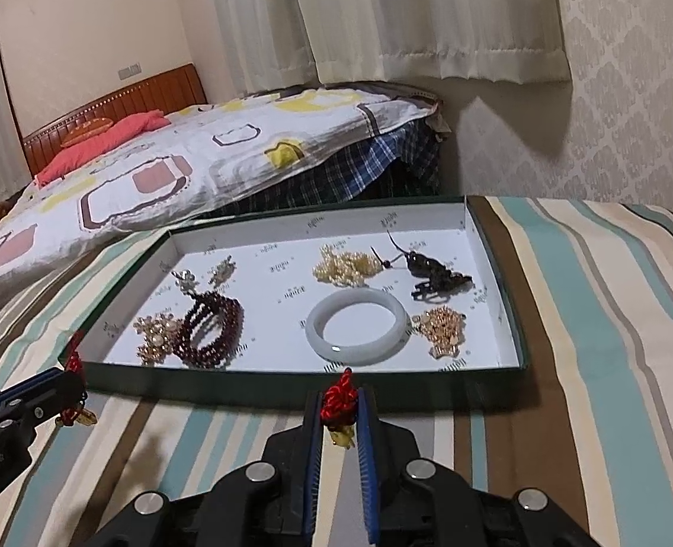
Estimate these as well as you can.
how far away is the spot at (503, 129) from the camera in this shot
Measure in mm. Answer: 793 millimeters.
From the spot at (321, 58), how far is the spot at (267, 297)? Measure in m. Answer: 1.120 meters or so.
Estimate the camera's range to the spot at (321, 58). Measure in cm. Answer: Maybe 111.3 centimeters.
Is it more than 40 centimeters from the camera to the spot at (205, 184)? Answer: yes
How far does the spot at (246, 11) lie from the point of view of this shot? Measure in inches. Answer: Somewhere near 46.1 inches.
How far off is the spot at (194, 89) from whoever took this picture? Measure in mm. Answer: Looks like 2361 millimeters.
